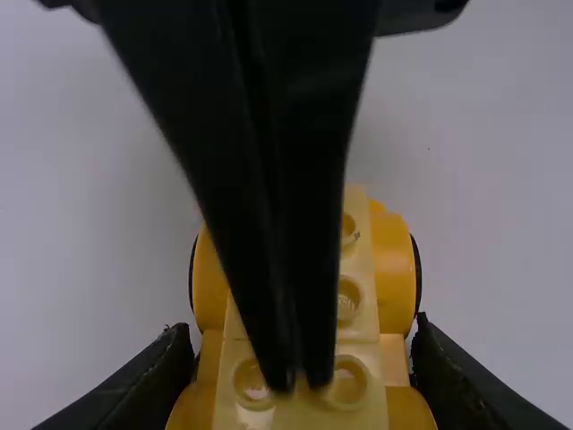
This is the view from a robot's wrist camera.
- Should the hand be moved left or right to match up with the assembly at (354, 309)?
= right
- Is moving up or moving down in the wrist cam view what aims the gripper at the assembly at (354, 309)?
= up
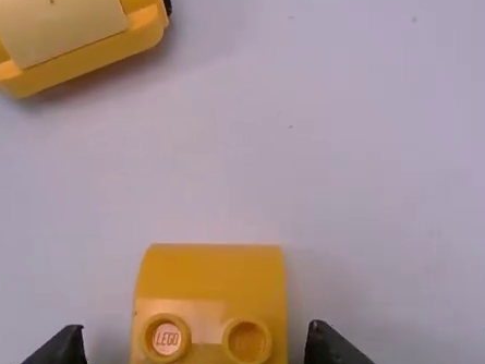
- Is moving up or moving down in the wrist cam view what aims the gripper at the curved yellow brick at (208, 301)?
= up
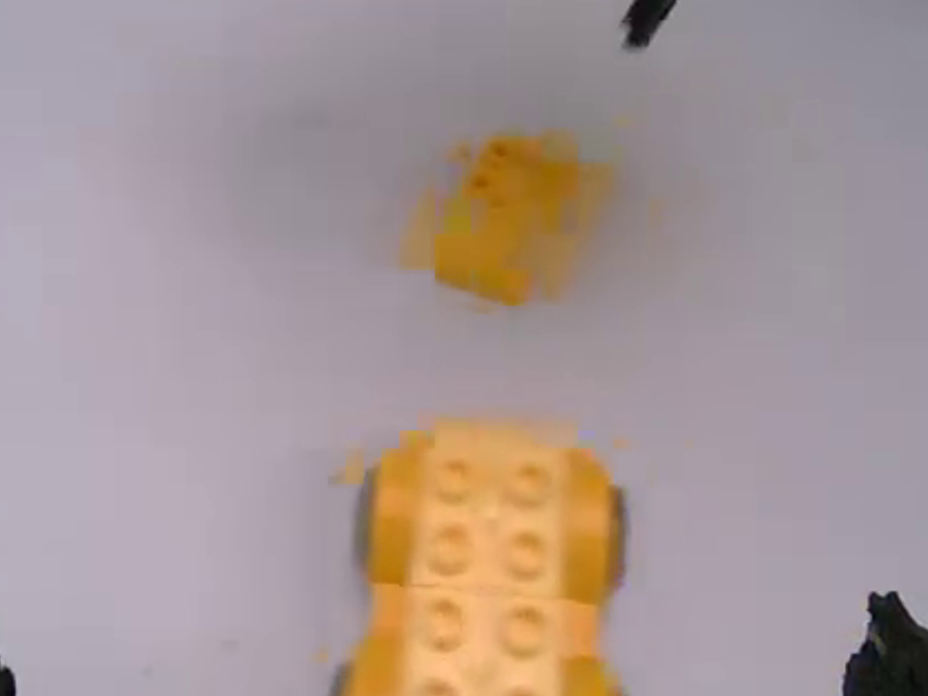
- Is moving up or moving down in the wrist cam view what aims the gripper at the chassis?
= down
